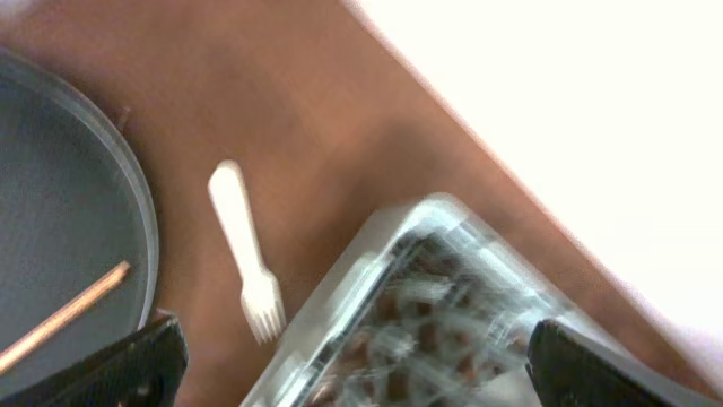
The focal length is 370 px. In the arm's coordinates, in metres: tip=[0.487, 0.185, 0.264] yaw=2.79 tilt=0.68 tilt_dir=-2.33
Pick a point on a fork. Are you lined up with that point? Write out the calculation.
Fork: pixel (262, 305)
Where the gripper would land if it went straight down: (271, 288)
Error right in the image ≈ -0.007 m
Error up in the image ≈ -0.016 m
Image right, in the arm's axes = (cos(yaw), sin(yaw)) = (cos(2.79), sin(2.79)) = (-0.939, 0.344)
Image up, in the arm's axes = (-sin(yaw), cos(yaw)) = (-0.344, -0.939)
Move = error right · image right + error up · image up = -0.007 · (-0.939, 0.344) + (-0.016) · (-0.344, -0.939) = (0.012, 0.013) m
Goal = tip + move = (0.487, 0.185) + (0.012, 0.013) = (0.499, 0.198) m
Length of the move = √(0.012² + 0.013²) = 0.018 m
Lined up (within 0.02 m)? 0.018 < 0.02, so yes
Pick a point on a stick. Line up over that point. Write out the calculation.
Stick: pixel (66, 314)
Where the gripper would land if it went straight down: (271, 288)
Error right in the image ≈ -0.164 m
Error up in the image ≈ -0.022 m
Image right, in the arm's axes = (cos(yaw), sin(yaw)) = (cos(2.79), sin(2.79)) = (-0.939, 0.344)
Image up, in the arm's axes = (-sin(yaw), cos(yaw)) = (-0.344, -0.939)
Move = error right · image right + error up · image up = -0.164 · (-0.939, 0.344) + (-0.022) · (-0.344, -0.939) = (0.162, -0.036) m
Goal = tip + move = (0.487, 0.185) + (0.162, -0.036) = (0.649, 0.149) m
Length of the move = √(0.162² + (-0.036)²) = 0.166 m
Lined up before moving (within 0.02 m)? 0.166 ≥ 0.02, so no
